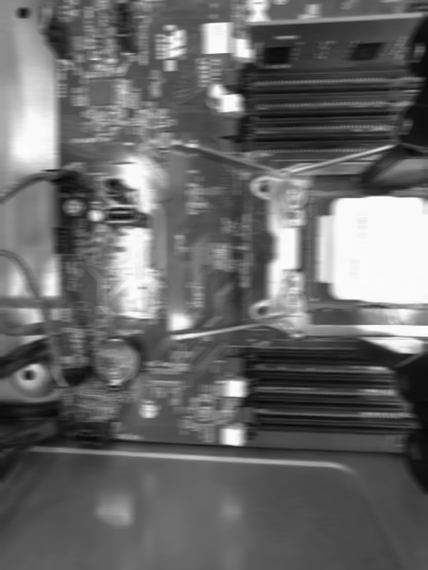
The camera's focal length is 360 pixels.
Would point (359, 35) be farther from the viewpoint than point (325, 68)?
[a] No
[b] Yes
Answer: a
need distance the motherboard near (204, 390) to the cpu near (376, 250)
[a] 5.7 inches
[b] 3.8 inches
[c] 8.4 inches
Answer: b
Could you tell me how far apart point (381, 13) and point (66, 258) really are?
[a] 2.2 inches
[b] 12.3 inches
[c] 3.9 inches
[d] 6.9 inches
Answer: d
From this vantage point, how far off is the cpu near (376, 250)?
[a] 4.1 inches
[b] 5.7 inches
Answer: b
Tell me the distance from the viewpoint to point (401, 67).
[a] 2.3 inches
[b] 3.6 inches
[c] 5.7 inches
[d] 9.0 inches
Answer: c
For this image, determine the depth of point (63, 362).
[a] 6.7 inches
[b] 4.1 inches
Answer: a
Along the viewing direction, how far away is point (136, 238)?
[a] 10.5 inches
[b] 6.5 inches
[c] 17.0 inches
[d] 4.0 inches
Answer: b
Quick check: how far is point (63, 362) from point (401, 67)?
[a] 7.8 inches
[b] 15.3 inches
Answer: a
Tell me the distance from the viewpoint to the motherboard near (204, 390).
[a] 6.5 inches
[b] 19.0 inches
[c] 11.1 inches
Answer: a
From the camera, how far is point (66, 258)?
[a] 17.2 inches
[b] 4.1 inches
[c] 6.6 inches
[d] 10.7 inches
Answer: c
